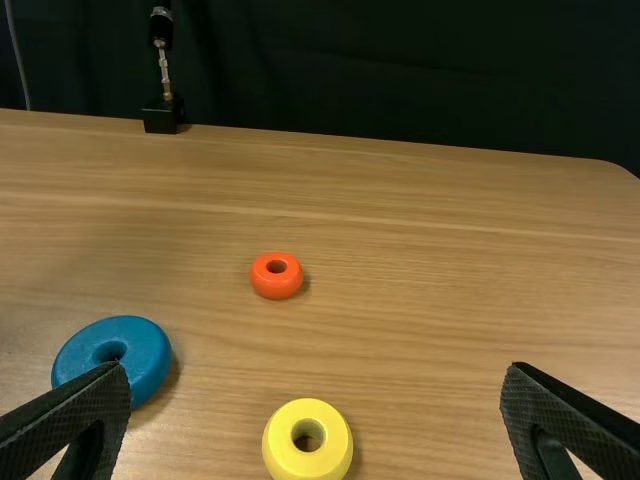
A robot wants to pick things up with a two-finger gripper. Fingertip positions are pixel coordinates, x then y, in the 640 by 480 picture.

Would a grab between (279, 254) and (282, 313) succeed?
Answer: Yes

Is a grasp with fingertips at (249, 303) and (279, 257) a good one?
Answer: Yes

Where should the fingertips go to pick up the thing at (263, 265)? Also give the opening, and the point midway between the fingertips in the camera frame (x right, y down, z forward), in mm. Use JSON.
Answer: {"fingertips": [[237, 281], [314, 282]], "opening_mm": 64, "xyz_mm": [-31, 34, 325]}

